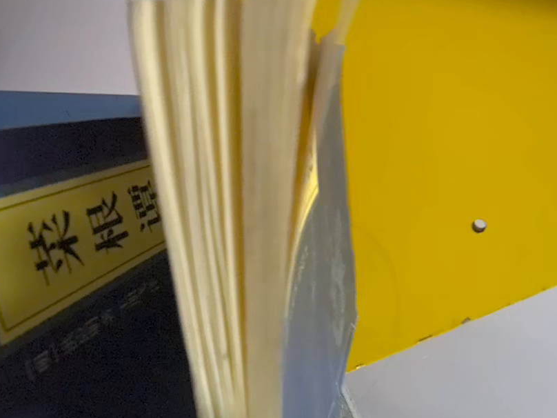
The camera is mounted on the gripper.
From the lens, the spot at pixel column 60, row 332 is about 0.111m away.
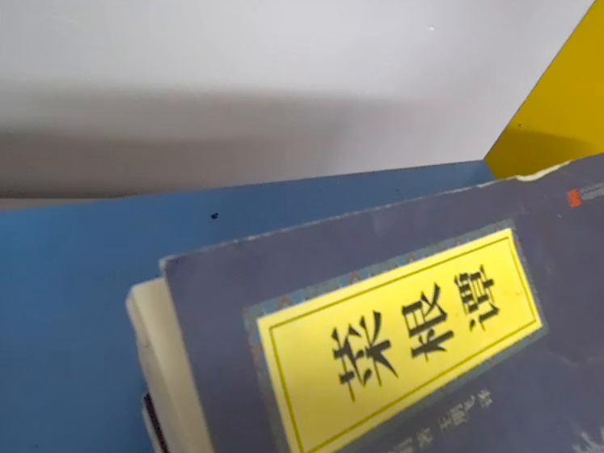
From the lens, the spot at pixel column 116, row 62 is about 0.335m away.
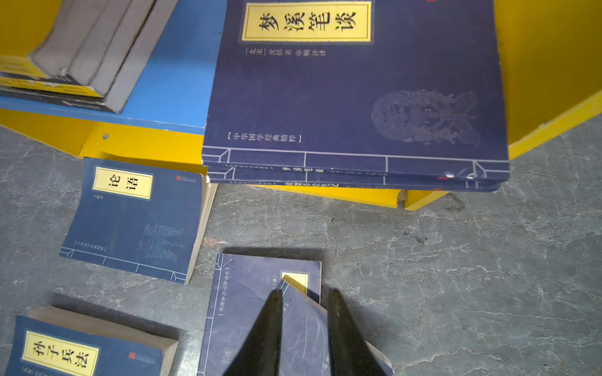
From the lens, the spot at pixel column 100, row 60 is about 0.154m away.
